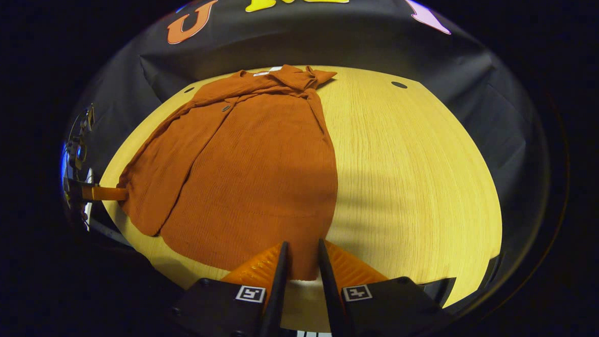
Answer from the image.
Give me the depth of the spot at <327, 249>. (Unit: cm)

11.7

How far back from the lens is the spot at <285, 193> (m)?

0.177

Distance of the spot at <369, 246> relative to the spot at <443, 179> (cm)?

17.1

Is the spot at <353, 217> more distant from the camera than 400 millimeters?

no

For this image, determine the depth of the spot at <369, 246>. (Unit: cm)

13.5

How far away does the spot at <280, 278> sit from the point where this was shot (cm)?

8.0

